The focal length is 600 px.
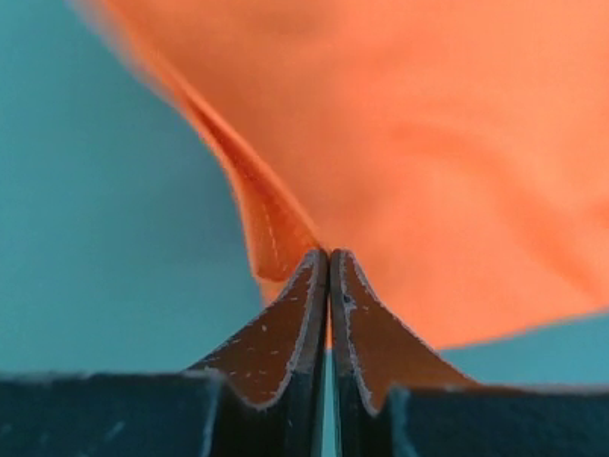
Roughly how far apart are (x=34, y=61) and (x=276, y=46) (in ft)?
0.239

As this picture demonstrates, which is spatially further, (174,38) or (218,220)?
(218,220)

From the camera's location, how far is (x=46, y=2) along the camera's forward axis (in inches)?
6.84

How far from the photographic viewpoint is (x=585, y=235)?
242 mm

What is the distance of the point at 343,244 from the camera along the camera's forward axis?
0.701ft

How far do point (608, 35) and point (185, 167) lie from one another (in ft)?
0.563

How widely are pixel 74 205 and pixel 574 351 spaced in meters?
0.223

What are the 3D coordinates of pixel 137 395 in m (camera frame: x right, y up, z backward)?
(-0.009, -0.009, -0.034)

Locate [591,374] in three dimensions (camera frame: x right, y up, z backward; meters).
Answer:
(0.137, -0.070, -0.279)

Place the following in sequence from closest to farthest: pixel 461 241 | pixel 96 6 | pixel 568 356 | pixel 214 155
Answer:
pixel 96 6, pixel 214 155, pixel 461 241, pixel 568 356

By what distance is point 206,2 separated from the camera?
17.9 cm

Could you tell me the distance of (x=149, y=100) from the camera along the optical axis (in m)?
0.190

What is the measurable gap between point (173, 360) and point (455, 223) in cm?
11.6

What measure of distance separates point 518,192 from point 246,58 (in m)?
0.116

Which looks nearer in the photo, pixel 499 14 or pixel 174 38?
pixel 174 38

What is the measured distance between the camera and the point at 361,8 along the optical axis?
0.193 m

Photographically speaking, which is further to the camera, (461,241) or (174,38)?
(461,241)

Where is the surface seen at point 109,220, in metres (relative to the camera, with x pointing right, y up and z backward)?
(-0.063, 0.003, -0.199)

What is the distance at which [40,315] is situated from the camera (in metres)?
0.203

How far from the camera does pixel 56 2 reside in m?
0.174

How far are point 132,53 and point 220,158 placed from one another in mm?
43

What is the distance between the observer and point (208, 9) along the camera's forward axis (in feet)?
0.592

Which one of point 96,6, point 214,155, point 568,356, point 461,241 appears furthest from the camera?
point 568,356
